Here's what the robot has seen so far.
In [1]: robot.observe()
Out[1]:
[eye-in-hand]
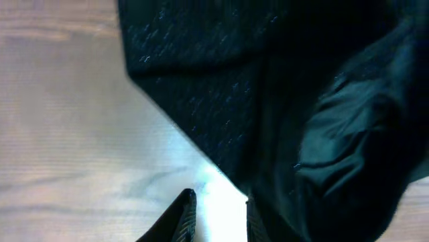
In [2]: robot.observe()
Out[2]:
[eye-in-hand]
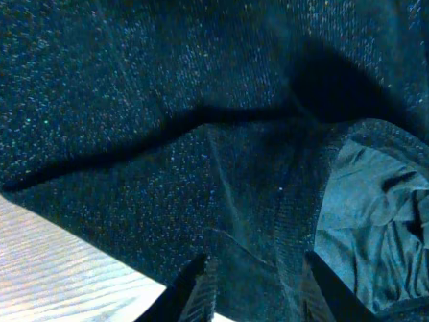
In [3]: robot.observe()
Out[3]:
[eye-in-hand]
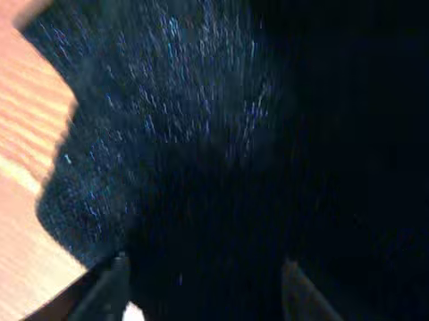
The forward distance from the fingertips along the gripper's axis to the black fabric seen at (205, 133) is 72 millimeters.
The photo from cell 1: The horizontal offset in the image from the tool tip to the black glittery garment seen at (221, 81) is 7 millimeters right.
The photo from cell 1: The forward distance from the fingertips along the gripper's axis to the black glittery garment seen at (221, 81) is 192 millimeters.
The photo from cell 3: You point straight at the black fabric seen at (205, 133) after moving 5 millimeters right and 18 millimeters up.
